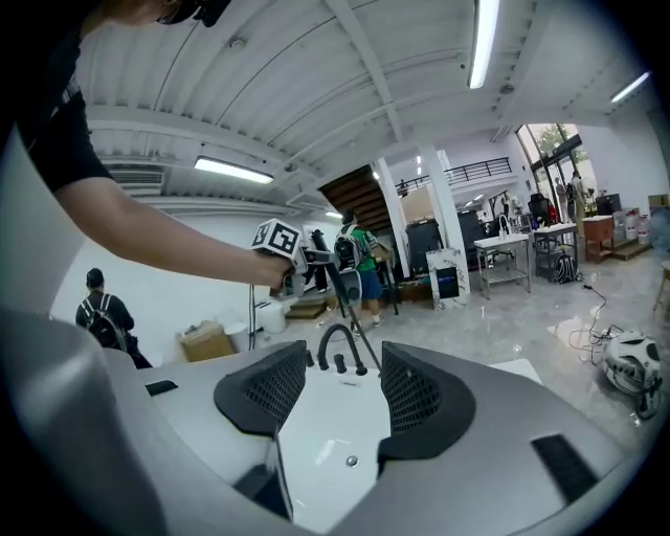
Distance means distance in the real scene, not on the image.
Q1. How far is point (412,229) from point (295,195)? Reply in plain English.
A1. As the crow flies, point (412,229) to point (295,195) is 8.6 ft.

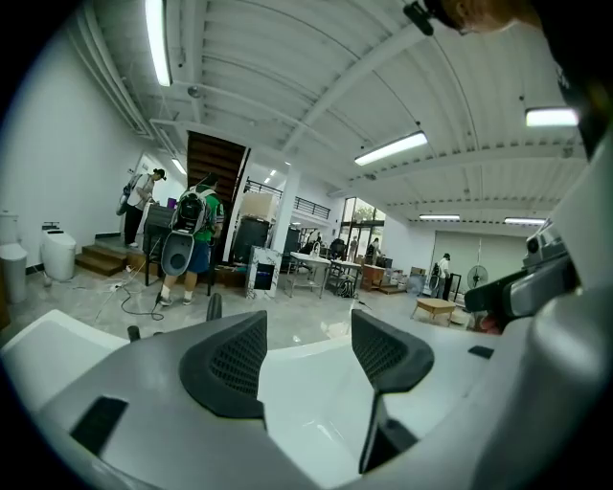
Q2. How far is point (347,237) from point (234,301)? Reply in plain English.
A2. As the crow flies, point (347,237) to point (234,301) is 15.2 ft.

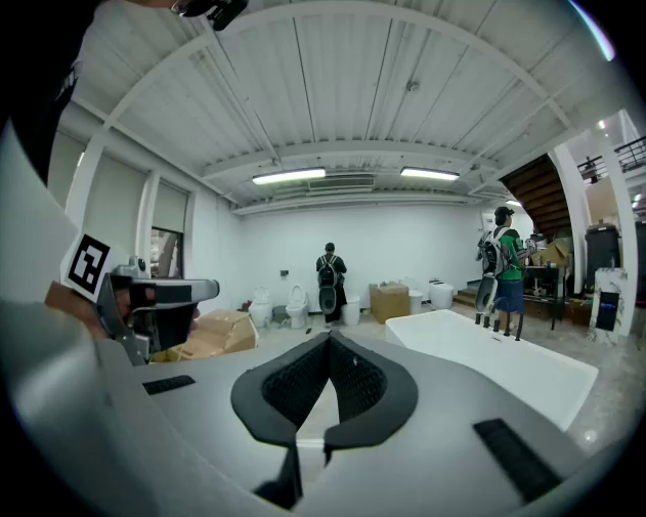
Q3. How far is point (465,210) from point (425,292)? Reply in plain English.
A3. As the crow flies, point (465,210) to point (425,292) is 8.6 ft.

